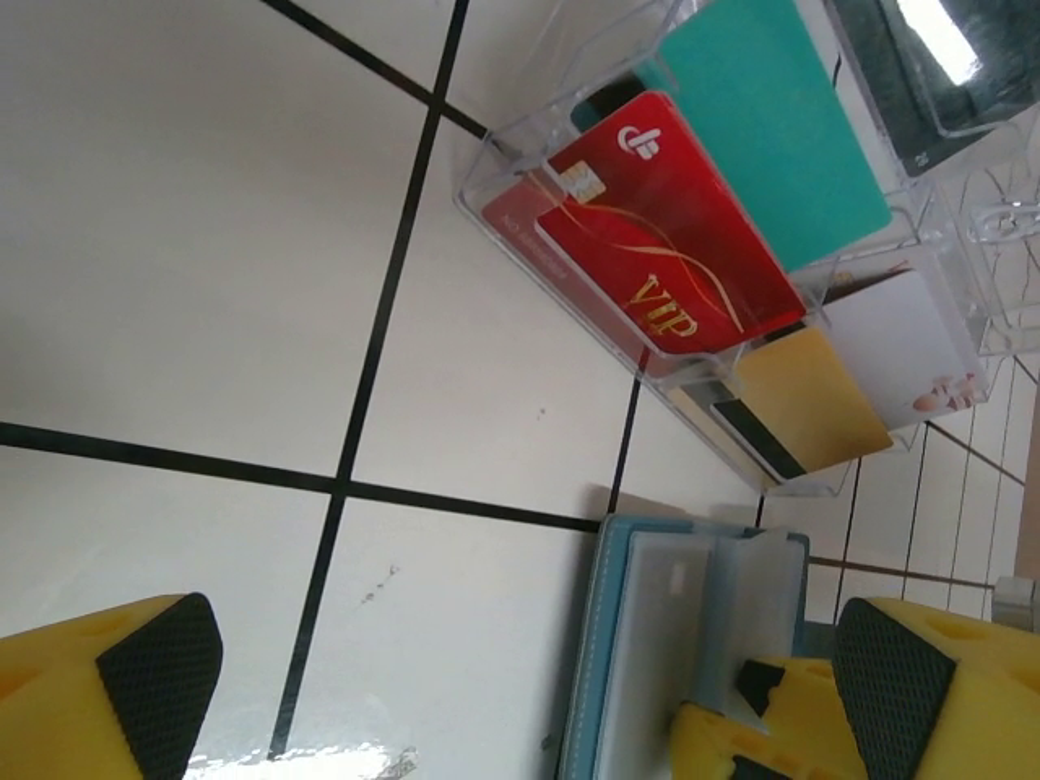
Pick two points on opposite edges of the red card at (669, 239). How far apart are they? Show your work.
True size ≈ 4.4 cm
Opposite edges: (599, 285), (734, 197)
Size in the image = √((734 - 599)² + (285 - 197)²) = 161 px
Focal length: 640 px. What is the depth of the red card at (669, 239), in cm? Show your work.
Depth = focal length × true size / size in the image = 640 × 4.4 / 161 = 17.5 cm
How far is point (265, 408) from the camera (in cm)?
14.1
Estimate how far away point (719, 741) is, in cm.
20.3
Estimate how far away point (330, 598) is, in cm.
15.3
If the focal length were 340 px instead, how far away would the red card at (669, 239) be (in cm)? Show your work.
Depth = focal length × true size / size in the image = 340 × 4.4 / 161 = 9.3 cm
